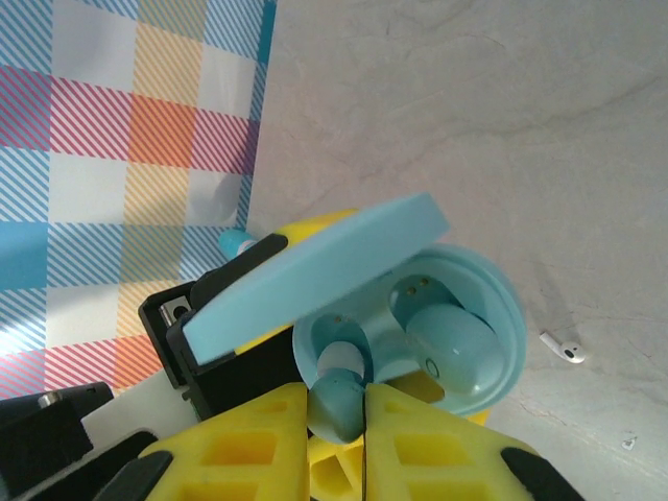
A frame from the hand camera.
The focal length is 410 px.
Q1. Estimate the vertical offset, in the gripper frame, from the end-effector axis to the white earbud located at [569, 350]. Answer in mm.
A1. Down: 113 millimeters

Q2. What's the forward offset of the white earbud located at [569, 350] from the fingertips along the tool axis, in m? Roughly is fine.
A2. Around 0.16 meters

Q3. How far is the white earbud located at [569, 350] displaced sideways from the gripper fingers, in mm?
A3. Right: 164 millimeters

